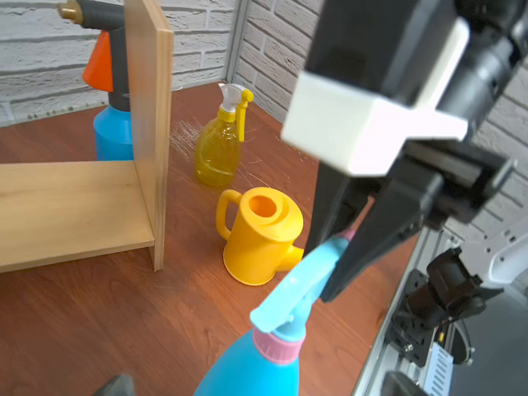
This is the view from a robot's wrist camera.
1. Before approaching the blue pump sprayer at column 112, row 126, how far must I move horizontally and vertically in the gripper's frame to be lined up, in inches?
Left 8.6 inches, up 1.6 inches
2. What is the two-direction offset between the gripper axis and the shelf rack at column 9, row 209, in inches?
Left 11.3 inches, down 1.1 inches
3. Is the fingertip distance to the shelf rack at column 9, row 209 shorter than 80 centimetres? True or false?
True
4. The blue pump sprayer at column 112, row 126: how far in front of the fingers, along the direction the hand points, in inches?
~14.1 inches
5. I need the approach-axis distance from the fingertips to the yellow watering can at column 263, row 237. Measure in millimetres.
~248 millimetres
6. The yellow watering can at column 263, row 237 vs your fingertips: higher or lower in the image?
Higher
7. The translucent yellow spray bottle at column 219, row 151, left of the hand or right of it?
Left
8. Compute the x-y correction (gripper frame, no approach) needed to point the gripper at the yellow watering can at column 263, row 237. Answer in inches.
Right 0.2 inches, down 3.0 inches
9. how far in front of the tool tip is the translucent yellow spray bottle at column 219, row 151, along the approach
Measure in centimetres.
~43.6 centimetres
